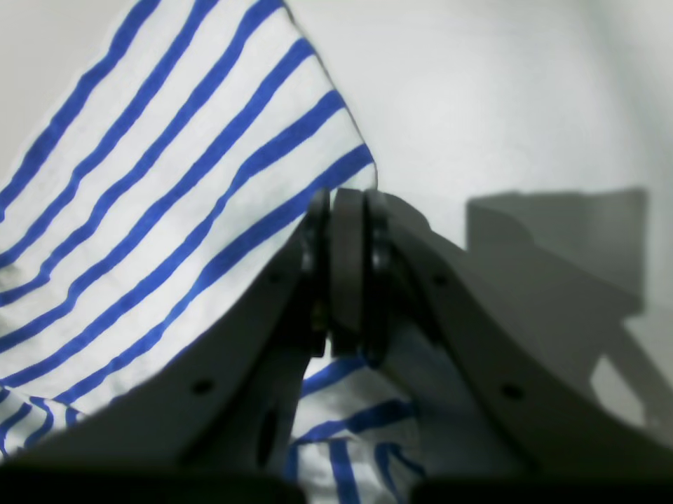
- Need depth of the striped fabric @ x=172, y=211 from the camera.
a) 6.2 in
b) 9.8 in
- a)
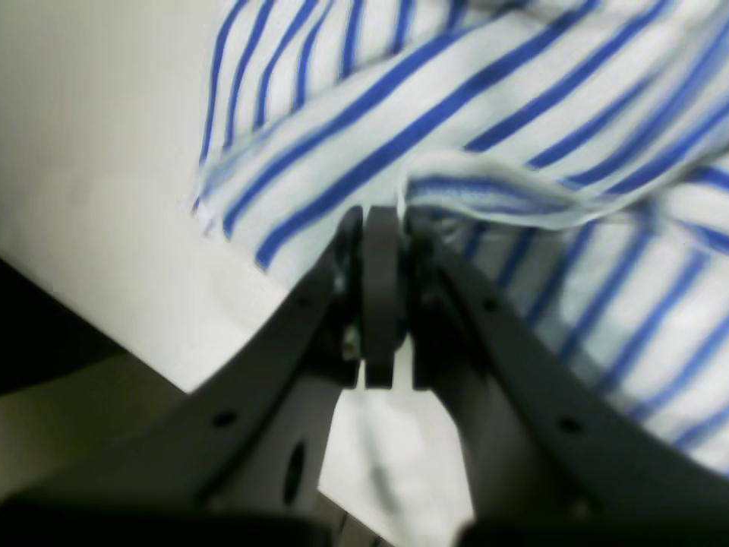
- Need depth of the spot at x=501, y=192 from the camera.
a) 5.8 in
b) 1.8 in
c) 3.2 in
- a)
